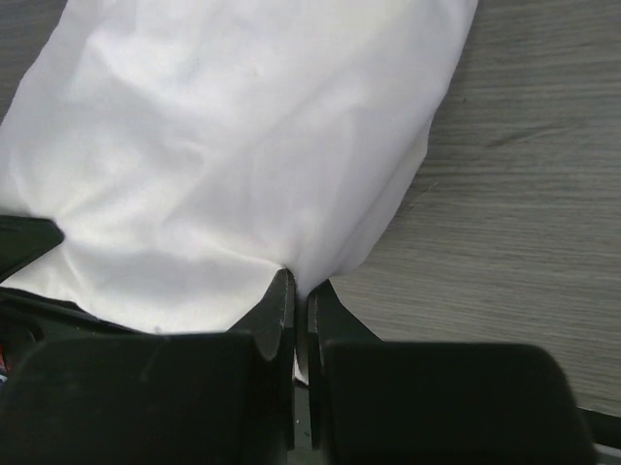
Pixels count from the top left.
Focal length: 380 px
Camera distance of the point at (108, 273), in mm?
The point at (108, 273) sits about 193 mm away.
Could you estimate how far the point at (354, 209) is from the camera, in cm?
It's about 15.6 cm away.
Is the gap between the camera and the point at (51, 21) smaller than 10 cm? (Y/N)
N
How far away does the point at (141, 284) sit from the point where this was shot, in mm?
About 191 mm from the camera.
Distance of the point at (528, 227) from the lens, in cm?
I'd estimate 18.6 cm.
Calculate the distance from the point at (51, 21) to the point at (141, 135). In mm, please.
It comes to 131 mm.
